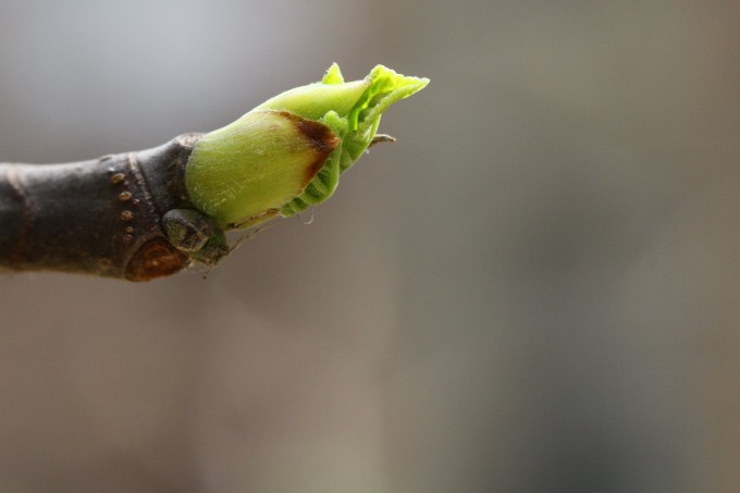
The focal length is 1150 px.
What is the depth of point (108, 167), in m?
0.102
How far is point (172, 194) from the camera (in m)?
0.098
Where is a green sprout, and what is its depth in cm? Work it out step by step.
Pixel: (282, 156)
Edge pixels: (169, 234), (428, 79)
Span in pixels = √((428 − 169)² + (234 − 79)²) = 302 px
Real span ≈ 2.4 cm
Depth = focal length × real span ÷ span in pixels = 1150 × 2.4 ÷ 302 = 9.1 cm
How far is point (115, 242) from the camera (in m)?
0.100
